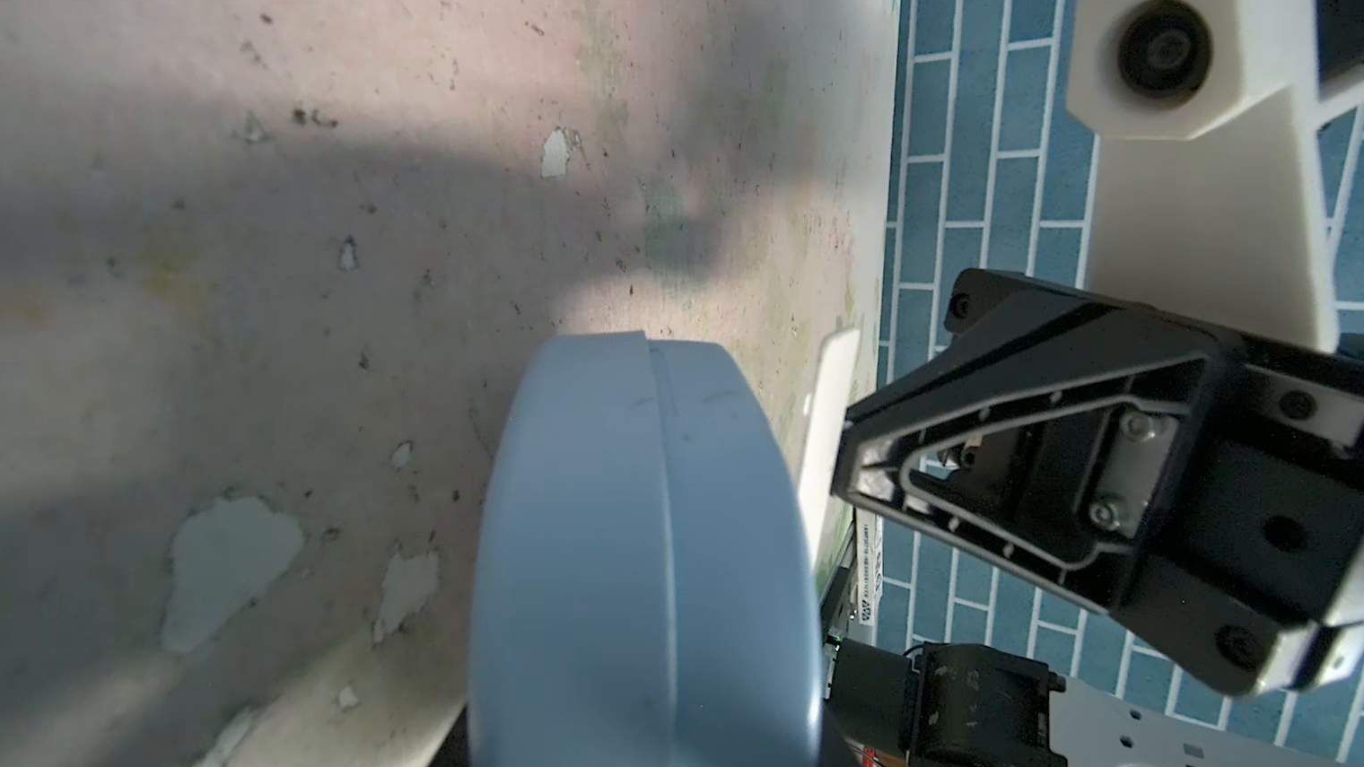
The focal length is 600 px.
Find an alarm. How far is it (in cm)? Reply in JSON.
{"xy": [639, 597], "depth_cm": 7.0}
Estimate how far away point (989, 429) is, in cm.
13.8
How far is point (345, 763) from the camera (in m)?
0.106
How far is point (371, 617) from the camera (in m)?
0.108
